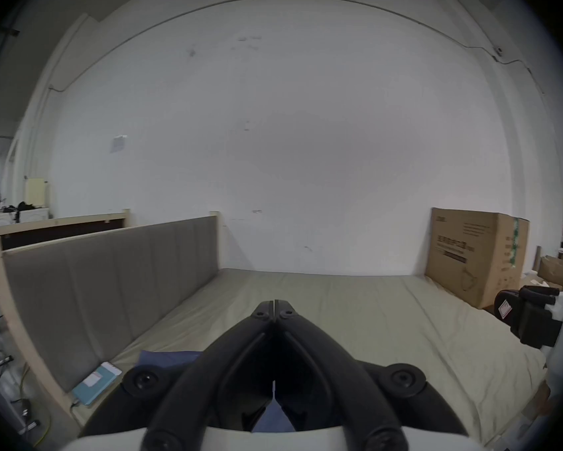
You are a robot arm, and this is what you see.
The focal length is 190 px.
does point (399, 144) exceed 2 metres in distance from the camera no
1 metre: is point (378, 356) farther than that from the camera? no
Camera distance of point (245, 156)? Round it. 1.16 metres
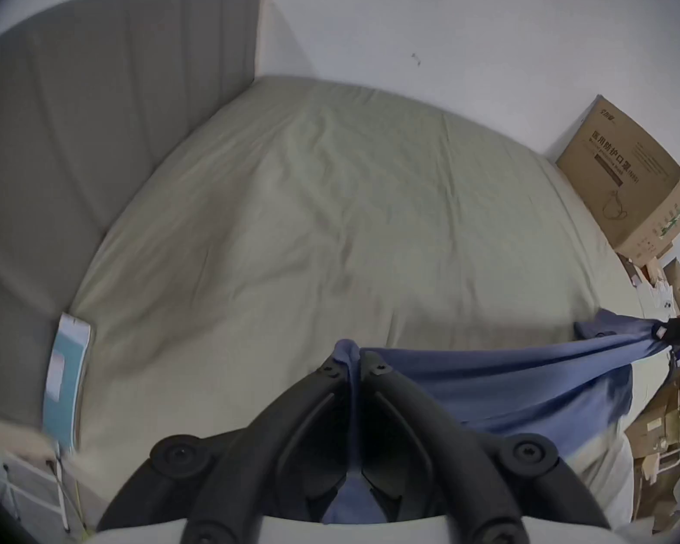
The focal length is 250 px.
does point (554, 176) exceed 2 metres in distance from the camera no
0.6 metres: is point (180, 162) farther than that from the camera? no
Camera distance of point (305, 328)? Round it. 0.26 metres
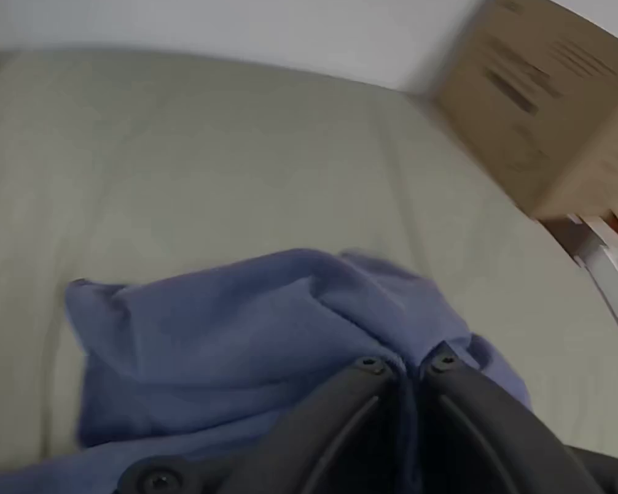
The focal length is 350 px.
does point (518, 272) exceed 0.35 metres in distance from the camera yes
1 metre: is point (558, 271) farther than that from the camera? no
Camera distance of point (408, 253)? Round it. 0.56 metres
